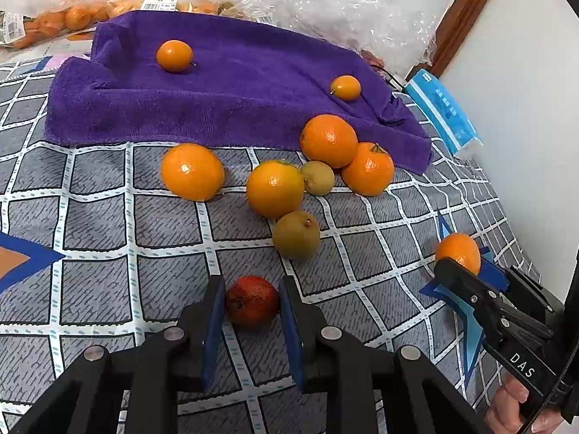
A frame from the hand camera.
Distance of the small orange fruit near (191, 170) relative to the small red fruit near (251, 303)? Report lengths in meters. Leave out the unit.
Answer: 0.074
Looking at the picture, what's the actual width of the small orange fruit near (191, 170)? Report lengths in meters. Leave out the unit.
Answer: 0.036
Work out which of the small orange fruit near (191, 170) and the purple towel near (258, 81) is closer to the camera.
Answer: small orange fruit
